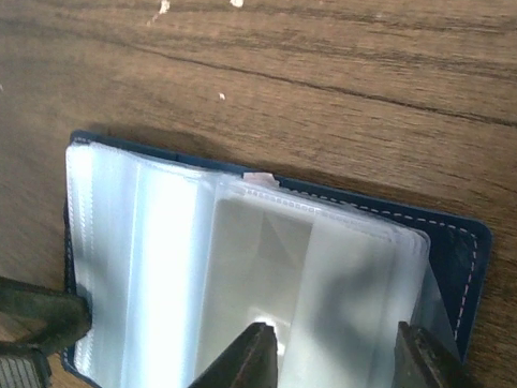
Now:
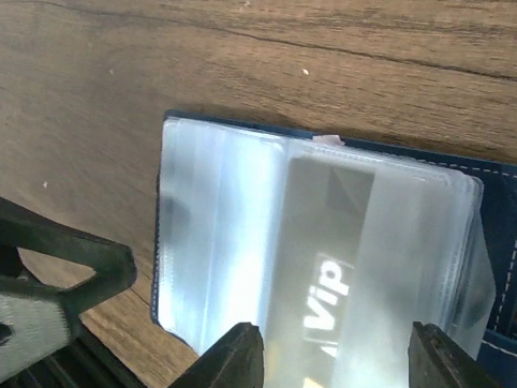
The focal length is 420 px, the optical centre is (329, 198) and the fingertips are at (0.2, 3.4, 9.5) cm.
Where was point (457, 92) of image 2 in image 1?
[382, 123]
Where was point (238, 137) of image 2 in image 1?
[158, 172]
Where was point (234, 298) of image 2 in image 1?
[156, 350]
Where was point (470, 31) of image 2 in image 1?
[393, 59]
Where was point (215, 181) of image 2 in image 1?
[130, 219]
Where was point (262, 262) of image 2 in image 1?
[187, 315]
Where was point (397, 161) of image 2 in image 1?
[336, 210]
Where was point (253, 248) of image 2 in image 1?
[177, 299]
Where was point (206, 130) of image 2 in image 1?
[119, 159]
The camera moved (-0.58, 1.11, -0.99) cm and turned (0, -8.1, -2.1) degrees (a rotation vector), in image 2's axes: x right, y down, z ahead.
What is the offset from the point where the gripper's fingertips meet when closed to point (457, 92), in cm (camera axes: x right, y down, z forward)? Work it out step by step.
Match in image 1: (382, 123)
Lens distortion: small
Without the rotation = (382, 123) rotated by (0, 8.1, 2.1) degrees = (447, 124)
Disparity in y = 124 - 92 = 32 px
Pixels from centre = 124 - 198 = -74 px
Depth = (focal length * move down - pixels from centre * move ahead) / disparity = (420 * 1.11 - (-74) * (-0.99)) / 32 = (466.2 - 73.26) / 32 = 392.94 / 32 = 12.3 cm
Right of the camera = (x - centre x) * depth / focal length = (457 - 329) * 12.3 / 420 = 3.7 cm
Down from the camera = (y - centre y) * depth / focal length = (92 - 198) * 12.3 / 420 = -3.1 cm
Offset = (right, down, depth) - fingertips = (3.7, -3.1, 12.3) - (0.2, 3.4, 9.5) = (3.5, -6.5, 2.8) cm
Between the fingers? no
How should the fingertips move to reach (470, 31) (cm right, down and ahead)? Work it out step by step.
Match in image 1: (393, 59)
Lens distortion: small
Without the rotation = (393, 59) rotated by (0, 8.1, 2.1) degrees = (461, 58)
Disparity in y = 58 - 31 = 27 px
Pixels from centre = 58 - 198 = -140 px
Depth = (focal length * move down - pixels from centre * move ahead) / disparity = (420 * 1.11 - (-140) * (-0.99)) / 27 = (466.2 - 138.6) / 27 = 327.6 / 27 = 12.1 cm
Right of the camera = (x - centre x) * depth / focal length = (470 - 329) * 12.1 / 420 = 4.1 cm
Down from the camera = (y - centre y) * depth / focal length = (31 - 198) * 12.1 / 420 = -4.8 cm
Offset = (right, down, depth) - fingertips = (4.1, -4.8, 12.1) - (0.2, 3.4, 9.5) = (3.9, -8.2, 2.6) cm
Between the fingers? no
